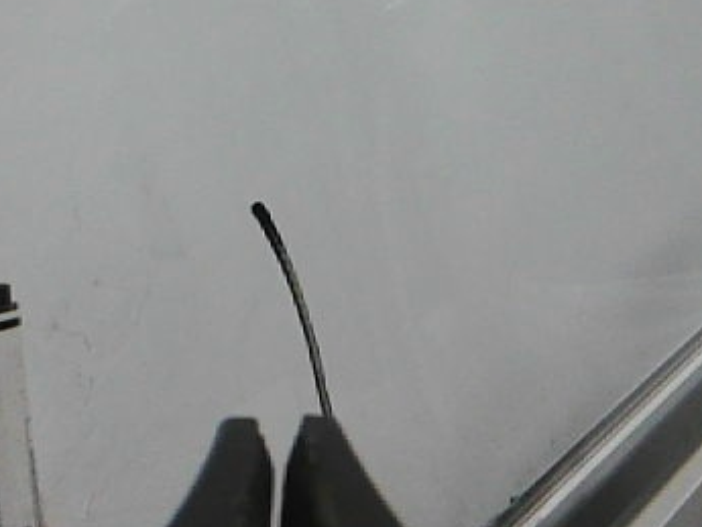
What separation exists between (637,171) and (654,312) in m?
0.057

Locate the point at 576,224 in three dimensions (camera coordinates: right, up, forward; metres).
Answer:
(0.084, 0.015, 0.383)

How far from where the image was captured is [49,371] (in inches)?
9.15

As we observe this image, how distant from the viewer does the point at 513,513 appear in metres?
0.352

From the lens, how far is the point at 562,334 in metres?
0.375

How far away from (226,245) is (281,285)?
0.88 inches

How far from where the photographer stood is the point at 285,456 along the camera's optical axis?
0.332 ft

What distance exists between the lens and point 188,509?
0.295ft

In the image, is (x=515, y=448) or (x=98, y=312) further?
(x=515, y=448)

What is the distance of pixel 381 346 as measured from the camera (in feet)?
1.013

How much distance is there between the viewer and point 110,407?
24.4 cm

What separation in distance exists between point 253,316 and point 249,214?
0.092 ft

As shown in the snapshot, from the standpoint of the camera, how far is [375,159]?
30.8 centimetres

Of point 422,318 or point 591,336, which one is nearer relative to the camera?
point 422,318

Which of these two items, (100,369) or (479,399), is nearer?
(100,369)

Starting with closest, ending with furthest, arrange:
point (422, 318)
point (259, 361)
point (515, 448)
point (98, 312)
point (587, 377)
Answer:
point (98, 312) < point (259, 361) < point (422, 318) < point (515, 448) < point (587, 377)

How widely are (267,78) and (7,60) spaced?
78 mm

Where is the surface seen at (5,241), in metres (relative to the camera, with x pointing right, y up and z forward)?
(-0.079, 0.005, 0.224)

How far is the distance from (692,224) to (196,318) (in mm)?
263

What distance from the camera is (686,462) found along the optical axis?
450mm

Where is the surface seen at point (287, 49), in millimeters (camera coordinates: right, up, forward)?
(-18, 61, 283)

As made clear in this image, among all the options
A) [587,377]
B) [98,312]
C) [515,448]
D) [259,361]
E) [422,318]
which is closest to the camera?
[98,312]

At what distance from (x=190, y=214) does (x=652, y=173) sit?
232 mm
